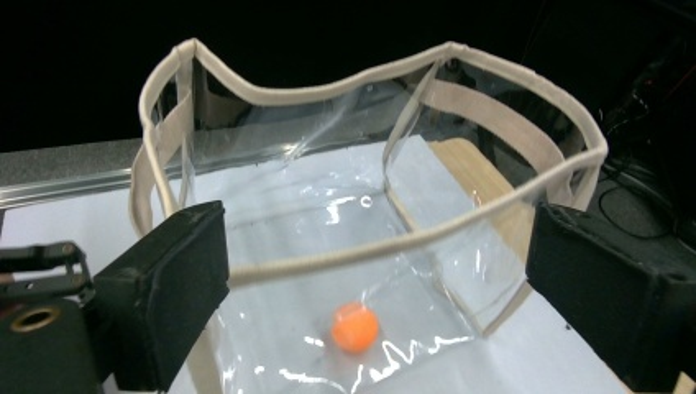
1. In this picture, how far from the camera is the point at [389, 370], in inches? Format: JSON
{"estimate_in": 12.1}
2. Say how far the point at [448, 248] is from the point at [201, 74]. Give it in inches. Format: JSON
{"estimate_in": 11.8}
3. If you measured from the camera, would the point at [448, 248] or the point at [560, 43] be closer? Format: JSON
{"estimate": "point at [448, 248]"}
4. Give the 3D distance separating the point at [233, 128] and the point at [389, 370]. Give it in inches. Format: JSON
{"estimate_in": 9.4}
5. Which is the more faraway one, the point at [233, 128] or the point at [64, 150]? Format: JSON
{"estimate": "point at [64, 150]"}
